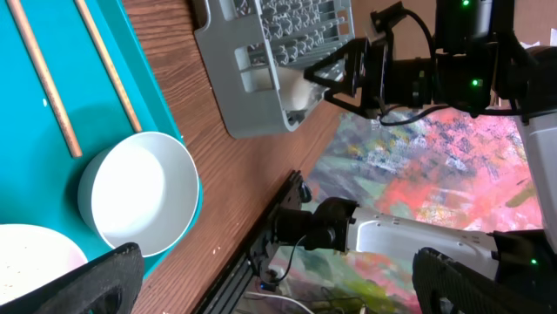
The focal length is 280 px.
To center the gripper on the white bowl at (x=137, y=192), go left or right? Left.
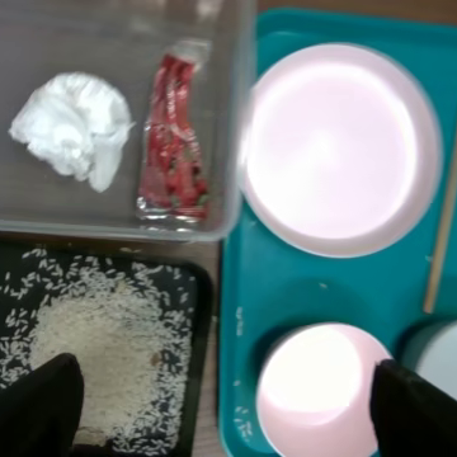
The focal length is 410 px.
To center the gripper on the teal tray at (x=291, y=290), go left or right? Right.
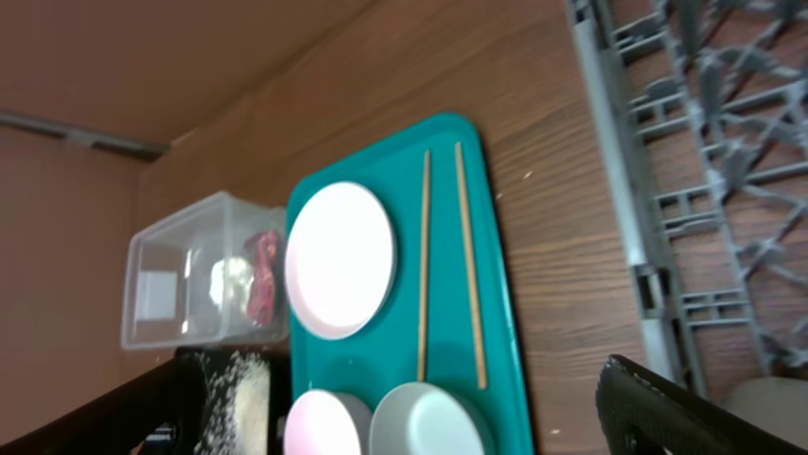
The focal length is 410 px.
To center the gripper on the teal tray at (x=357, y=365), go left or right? Left.
